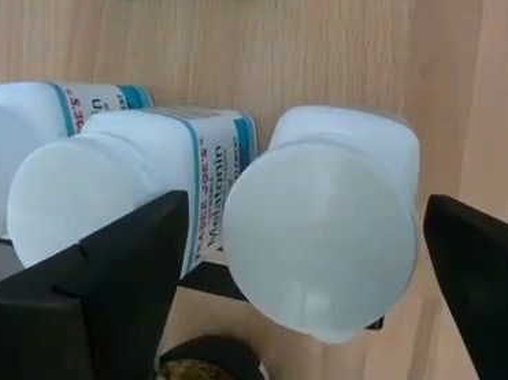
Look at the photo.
**I need the distance between the fingertips and the white bottle.**
22mm.

